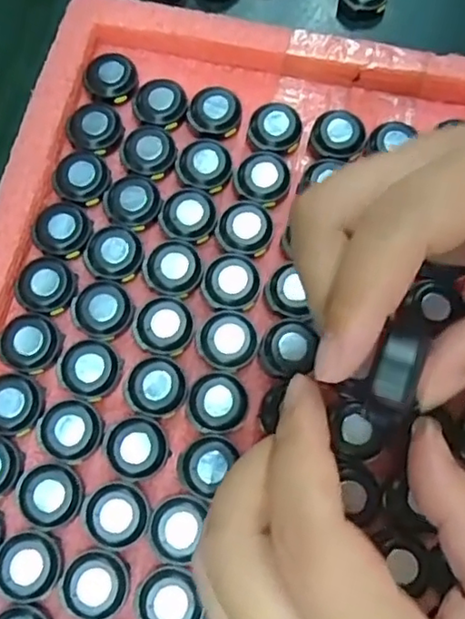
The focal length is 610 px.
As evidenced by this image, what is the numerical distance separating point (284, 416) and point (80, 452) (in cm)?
15.0

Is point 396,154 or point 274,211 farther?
point 274,211

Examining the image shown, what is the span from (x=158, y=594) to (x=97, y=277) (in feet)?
0.497

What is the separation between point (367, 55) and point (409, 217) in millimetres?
231

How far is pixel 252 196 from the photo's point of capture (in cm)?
32.1

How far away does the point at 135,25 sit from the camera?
34.2 cm

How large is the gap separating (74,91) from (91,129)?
1.04 inches

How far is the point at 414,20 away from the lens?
1.646 feet

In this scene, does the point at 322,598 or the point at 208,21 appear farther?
the point at 208,21

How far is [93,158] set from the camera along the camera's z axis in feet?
1.058

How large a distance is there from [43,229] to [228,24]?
0.520ft

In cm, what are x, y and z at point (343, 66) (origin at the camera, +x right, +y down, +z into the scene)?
(6.2, -13.7, 34.4)

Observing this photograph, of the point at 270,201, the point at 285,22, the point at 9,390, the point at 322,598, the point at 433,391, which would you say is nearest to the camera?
the point at 322,598

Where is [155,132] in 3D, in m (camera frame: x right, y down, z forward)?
(-0.042, -0.096, 0.327)

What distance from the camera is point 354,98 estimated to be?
0.354 meters

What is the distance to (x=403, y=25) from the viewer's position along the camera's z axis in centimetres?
50.9

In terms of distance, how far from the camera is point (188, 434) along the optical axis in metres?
0.299

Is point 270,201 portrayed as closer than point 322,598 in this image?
No

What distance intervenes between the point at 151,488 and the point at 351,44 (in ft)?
0.866

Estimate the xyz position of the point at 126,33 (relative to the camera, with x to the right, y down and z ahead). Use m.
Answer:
(-0.062, -0.161, 0.345)

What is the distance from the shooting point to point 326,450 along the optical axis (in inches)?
6.16

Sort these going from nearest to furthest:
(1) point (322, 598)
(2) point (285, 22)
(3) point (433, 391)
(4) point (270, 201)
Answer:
(1) point (322, 598) < (3) point (433, 391) < (4) point (270, 201) < (2) point (285, 22)

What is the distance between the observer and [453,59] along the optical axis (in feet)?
1.123
